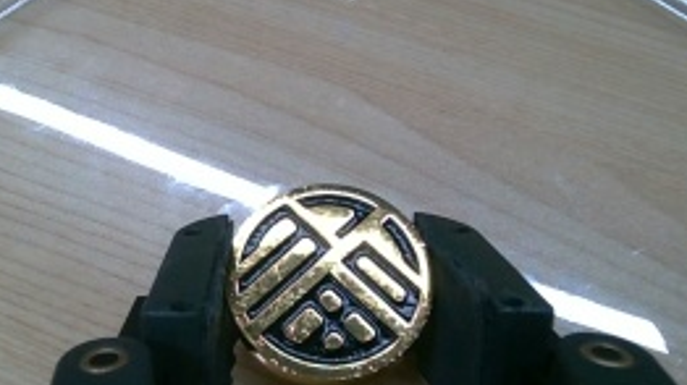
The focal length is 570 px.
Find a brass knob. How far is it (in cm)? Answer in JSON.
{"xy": [331, 263], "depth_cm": 8.7}
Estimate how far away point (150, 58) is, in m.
0.148
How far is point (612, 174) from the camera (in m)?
0.129
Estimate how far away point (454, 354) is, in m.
0.078
